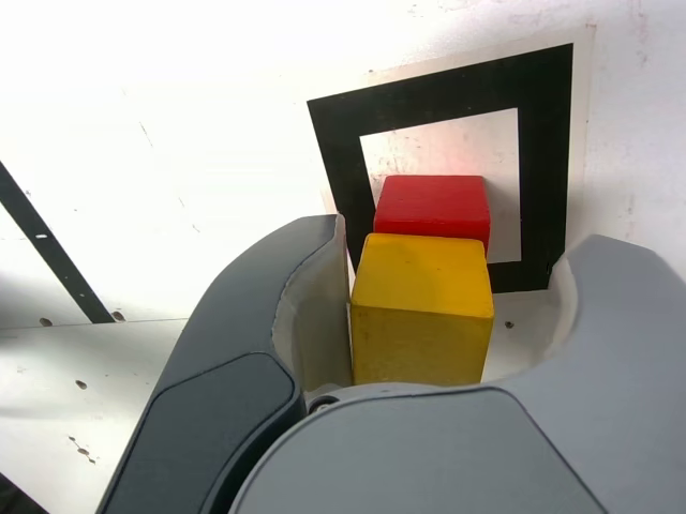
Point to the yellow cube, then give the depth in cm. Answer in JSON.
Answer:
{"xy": [422, 310], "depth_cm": 11.6}

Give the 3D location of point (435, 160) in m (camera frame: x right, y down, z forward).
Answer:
(0.040, -0.040, 0.172)

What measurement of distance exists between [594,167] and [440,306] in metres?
0.10

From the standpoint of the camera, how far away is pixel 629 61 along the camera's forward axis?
0.14 meters

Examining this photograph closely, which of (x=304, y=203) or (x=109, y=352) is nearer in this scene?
(x=304, y=203)

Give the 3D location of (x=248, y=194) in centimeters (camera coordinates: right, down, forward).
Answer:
(-4.4, -3.0, 19.9)

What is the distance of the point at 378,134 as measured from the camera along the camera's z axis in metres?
0.17

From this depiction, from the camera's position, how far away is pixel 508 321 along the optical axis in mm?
212

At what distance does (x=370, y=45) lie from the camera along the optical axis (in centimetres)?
15.3

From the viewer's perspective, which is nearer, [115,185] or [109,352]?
[115,185]

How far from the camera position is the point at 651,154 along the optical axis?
0.509 feet

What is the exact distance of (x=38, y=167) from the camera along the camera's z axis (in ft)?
0.70

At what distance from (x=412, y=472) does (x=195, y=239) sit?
0.634 feet

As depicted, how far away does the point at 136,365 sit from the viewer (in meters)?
0.30

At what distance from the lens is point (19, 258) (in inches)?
10.10

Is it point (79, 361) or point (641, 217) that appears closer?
point (641, 217)

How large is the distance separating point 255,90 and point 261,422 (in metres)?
0.14

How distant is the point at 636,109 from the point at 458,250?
0.09 meters
